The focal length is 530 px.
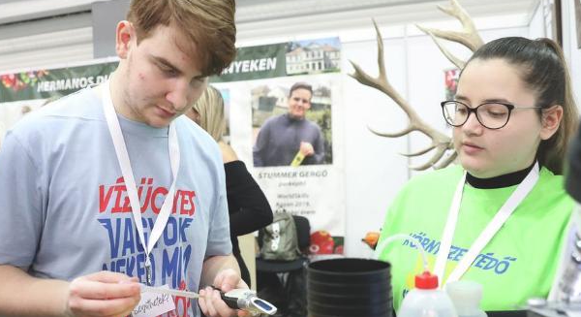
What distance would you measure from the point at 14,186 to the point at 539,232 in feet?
3.84

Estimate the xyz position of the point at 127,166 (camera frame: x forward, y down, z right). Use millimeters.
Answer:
(1142, 17, -356)

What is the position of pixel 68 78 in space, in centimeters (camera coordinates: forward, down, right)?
(518, -79, -219)

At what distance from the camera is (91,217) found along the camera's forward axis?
1.08 m

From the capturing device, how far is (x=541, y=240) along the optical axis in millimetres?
1236

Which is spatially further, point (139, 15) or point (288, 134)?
point (288, 134)

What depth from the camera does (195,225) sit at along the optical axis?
4.06ft

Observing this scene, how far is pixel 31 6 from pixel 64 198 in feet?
21.8

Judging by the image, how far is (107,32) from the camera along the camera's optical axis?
231 inches

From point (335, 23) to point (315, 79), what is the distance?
1341 millimetres

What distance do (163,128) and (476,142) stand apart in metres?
0.76

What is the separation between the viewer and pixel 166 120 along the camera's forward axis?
1152 mm

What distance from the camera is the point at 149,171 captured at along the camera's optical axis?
119 cm

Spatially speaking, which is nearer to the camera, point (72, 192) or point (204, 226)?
point (72, 192)

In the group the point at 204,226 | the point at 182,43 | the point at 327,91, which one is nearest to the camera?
the point at 182,43

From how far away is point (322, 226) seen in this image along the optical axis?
454 centimetres

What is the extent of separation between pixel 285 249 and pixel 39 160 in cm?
345

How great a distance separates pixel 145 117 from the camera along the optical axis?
1157mm

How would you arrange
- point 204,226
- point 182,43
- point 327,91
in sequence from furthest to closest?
point 327,91 > point 204,226 > point 182,43

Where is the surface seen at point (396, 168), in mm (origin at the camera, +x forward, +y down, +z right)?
(4465, 83, 896)

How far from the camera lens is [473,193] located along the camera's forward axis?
1412mm

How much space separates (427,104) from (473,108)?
10.3 ft
